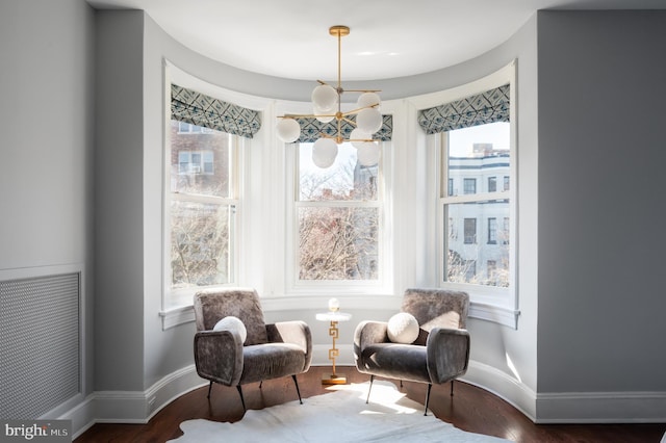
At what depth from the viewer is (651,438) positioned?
325 centimetres

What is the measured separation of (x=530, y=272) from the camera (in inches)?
145

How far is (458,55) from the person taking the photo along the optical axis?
4414 mm

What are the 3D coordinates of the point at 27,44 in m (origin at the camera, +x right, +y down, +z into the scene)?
(-1.59, -0.92, 2.81)

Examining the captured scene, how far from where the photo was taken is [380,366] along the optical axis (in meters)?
3.89

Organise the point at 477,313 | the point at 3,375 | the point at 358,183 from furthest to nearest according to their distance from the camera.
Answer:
the point at 358,183 > the point at 477,313 > the point at 3,375

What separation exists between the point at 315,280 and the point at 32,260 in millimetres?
2747

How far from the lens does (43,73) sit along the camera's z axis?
2.95 m

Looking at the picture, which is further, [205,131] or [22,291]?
[205,131]

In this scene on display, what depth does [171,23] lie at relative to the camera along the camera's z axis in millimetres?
3746

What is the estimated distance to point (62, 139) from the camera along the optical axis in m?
3.15

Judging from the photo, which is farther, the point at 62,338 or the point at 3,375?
the point at 62,338

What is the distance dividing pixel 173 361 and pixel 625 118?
11.8ft

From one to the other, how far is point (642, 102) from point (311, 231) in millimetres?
2914

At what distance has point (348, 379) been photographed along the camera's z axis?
452 cm

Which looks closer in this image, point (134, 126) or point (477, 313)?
point (134, 126)

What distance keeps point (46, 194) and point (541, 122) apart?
10.1ft

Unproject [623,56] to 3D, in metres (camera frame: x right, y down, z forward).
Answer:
(1.93, -1.09, 3.57)

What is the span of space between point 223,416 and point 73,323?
3.71 ft

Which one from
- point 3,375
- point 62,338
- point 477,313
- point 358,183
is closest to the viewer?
point 3,375

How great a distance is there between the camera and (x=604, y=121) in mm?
3566

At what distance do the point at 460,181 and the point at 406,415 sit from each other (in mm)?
2131

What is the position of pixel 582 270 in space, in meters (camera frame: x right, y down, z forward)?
(1.65, 0.33, 3.56)
